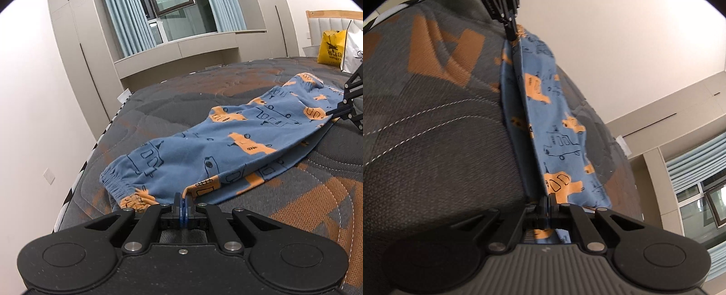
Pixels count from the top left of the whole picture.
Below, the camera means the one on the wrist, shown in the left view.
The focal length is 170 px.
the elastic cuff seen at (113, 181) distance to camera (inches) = 9
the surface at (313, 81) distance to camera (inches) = 14
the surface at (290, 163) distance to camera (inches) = 7
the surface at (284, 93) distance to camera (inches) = 13
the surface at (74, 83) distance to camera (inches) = 59
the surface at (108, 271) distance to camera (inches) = 2
